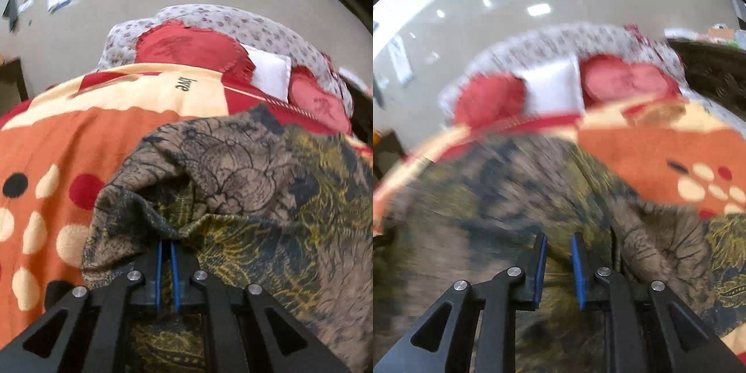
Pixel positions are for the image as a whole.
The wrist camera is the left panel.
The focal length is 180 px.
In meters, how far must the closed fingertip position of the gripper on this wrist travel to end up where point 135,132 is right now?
0.091

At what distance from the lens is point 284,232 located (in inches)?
4.11

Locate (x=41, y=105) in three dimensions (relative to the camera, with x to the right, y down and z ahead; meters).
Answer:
(-0.228, -0.140, 0.189)

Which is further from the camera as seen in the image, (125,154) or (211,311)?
(125,154)

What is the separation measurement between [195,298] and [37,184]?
0.139 meters

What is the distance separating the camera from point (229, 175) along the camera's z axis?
4.37 inches

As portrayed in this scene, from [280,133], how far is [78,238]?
18.4 cm

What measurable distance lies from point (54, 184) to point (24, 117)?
181 mm

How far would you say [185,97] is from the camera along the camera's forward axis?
0.574 ft

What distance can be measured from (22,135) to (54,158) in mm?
95

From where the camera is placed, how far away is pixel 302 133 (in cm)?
14.7

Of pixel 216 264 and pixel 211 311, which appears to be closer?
pixel 211 311

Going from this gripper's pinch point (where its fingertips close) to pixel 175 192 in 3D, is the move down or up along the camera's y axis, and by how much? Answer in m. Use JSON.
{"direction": "up", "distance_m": 0.039}

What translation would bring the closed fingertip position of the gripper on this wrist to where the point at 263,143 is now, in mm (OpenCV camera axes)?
(80, -77, 3)

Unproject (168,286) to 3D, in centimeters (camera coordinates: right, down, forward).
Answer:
(-0.8, 5.2, 8.1)

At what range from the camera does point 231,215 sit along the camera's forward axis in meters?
0.097

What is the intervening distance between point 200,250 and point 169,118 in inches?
4.41

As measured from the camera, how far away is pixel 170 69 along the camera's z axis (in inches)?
10.66

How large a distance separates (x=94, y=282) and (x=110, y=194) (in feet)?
0.165

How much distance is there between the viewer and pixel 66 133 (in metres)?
0.131

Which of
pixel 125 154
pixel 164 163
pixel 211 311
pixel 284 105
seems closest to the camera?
pixel 211 311

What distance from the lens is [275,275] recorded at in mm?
94

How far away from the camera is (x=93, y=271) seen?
0.077 m

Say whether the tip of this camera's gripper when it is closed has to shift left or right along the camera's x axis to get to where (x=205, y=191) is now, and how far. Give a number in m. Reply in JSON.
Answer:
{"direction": "right", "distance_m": 0.028}

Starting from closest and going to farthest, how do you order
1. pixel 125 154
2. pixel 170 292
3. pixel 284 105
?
pixel 170 292 → pixel 125 154 → pixel 284 105

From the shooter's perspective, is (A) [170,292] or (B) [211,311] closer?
(B) [211,311]

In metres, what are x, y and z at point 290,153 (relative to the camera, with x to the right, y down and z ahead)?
(0.090, -0.030, 0.131)
